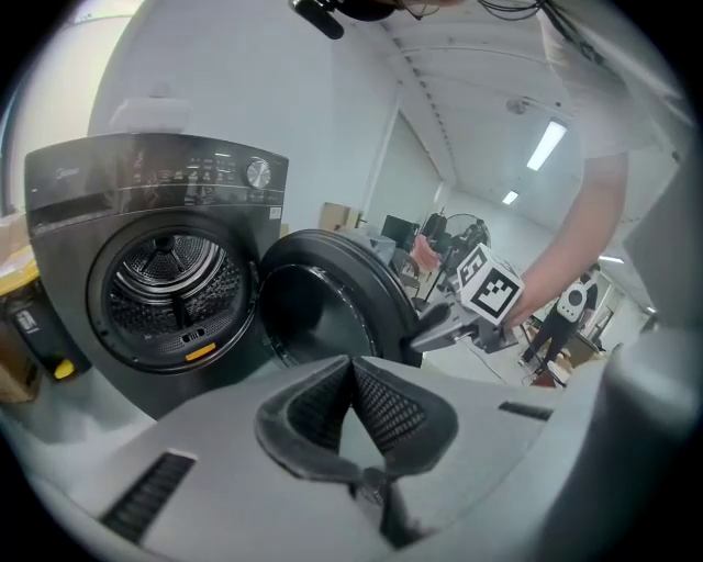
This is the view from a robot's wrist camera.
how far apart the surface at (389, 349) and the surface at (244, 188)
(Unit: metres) 0.458
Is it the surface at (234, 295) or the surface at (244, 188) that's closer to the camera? surface at (244, 188)
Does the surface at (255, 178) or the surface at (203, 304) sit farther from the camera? surface at (203, 304)
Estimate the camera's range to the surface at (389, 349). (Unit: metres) 0.277
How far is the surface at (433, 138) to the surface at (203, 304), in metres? 4.136
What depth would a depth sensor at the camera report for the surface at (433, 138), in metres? 2.531
